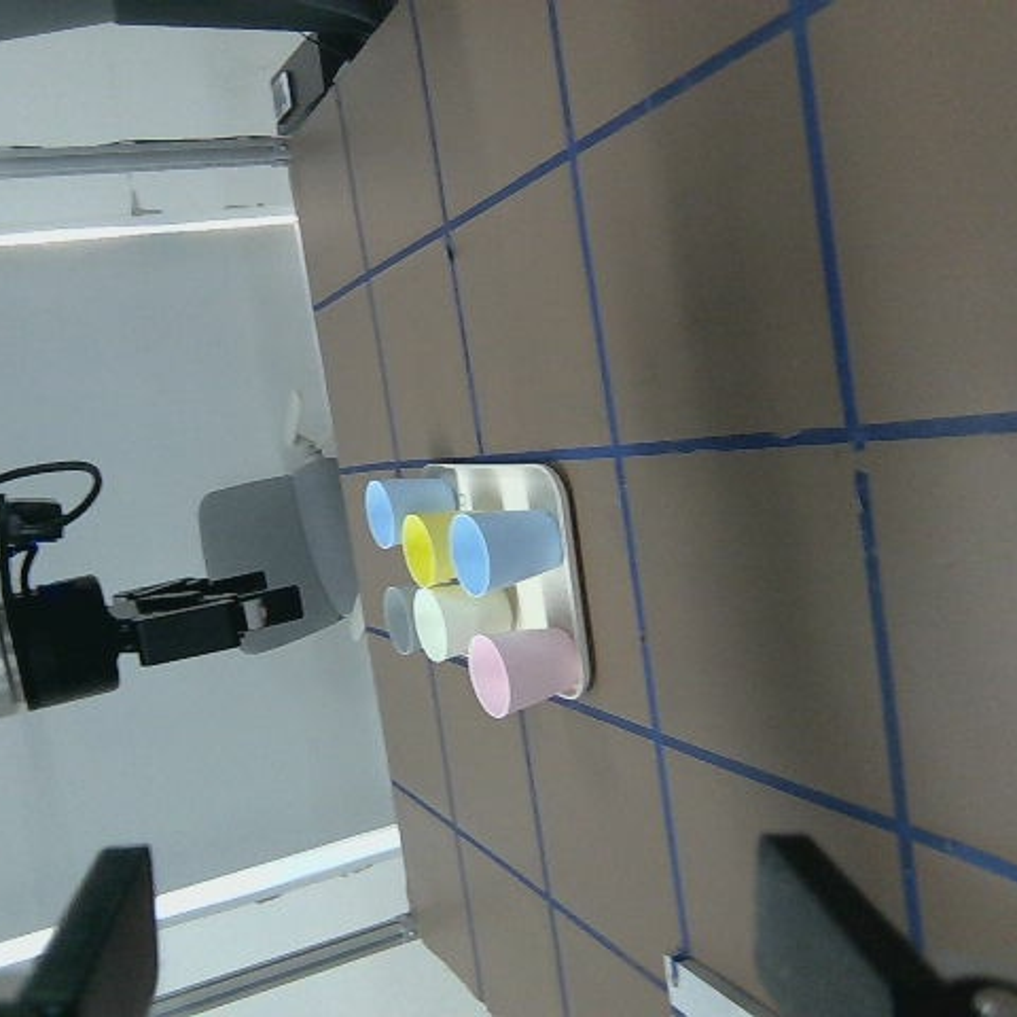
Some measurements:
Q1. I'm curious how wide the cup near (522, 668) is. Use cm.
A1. About 6.6 cm.

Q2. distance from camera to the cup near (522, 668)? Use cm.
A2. About 87.6 cm.

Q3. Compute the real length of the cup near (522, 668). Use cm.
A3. About 10.4 cm.

